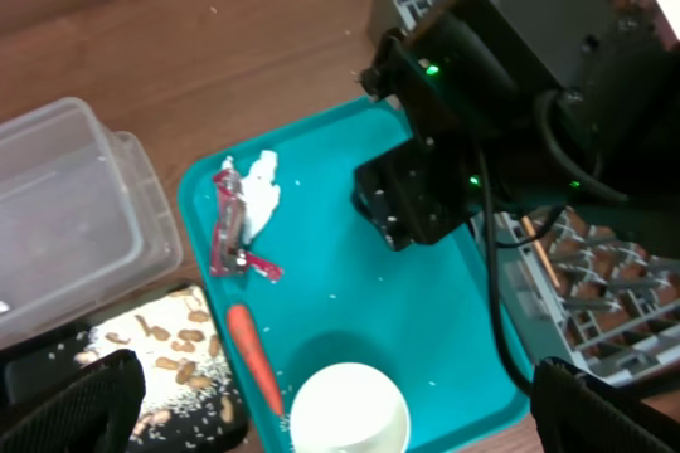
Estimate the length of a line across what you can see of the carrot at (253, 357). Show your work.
True size ≈ 12.3 cm
Opposite edges: (234, 306), (274, 412)
Apparent size = √((274 - 234)² + (412 - 306)²) = 113 px
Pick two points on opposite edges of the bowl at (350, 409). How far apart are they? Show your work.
True size ≈ 11.6 cm
Opposite edges: (291, 407), (407, 407)
Apparent size = 407 - 291 = 116 px
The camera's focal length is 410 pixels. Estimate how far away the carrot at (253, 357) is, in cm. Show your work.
Distance from the camera = focal length · true size / apparent size = 410 · 12.3 / 113 = 44.6 cm
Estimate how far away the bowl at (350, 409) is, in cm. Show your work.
Distance from the camera = focal length · true size / apparent size = 410 · 11.6 / 116 = 41.0 cm
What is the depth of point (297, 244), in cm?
48.3
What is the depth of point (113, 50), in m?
0.53
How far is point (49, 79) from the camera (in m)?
0.52
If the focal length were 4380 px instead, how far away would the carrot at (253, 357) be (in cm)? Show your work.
Distance from the camera = focal length · true size / apparent size = 4380 · 12.3 / 113 = 476.8 cm
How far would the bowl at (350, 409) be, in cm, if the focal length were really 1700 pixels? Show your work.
Distance from the camera = focal length · true size / apparent size = 1700 · 11.6 / 116 = 170.0 cm
